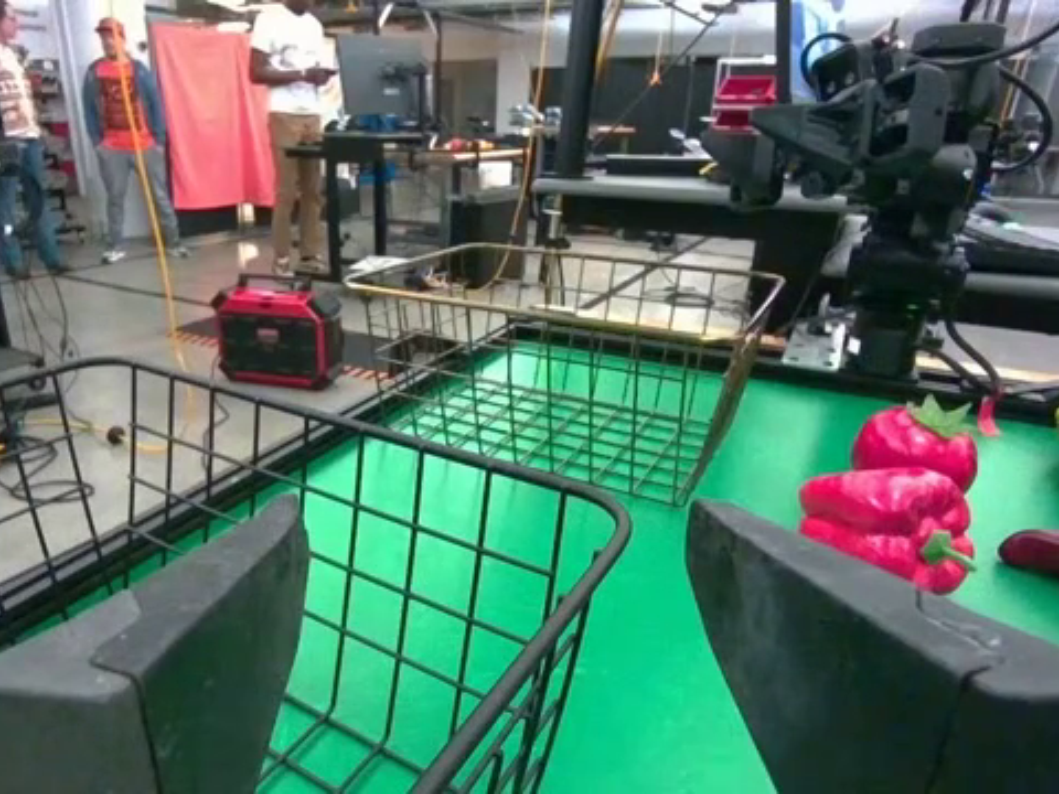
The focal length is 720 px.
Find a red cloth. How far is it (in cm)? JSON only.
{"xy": [217, 102], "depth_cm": 514.7}
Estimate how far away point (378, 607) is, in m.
0.367
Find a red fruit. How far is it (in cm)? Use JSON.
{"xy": [912, 433], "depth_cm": 44.5}
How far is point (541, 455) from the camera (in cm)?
53.0
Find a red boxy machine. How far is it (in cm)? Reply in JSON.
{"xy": [281, 323], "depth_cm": 302.7}
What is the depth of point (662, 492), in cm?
48.1
